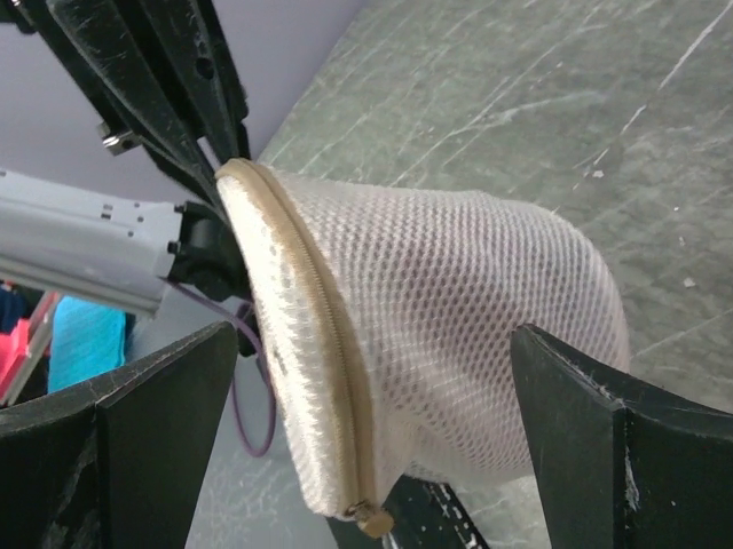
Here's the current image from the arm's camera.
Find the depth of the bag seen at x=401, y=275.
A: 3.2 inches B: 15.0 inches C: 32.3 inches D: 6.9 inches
D
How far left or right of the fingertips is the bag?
Right 0.4 inches
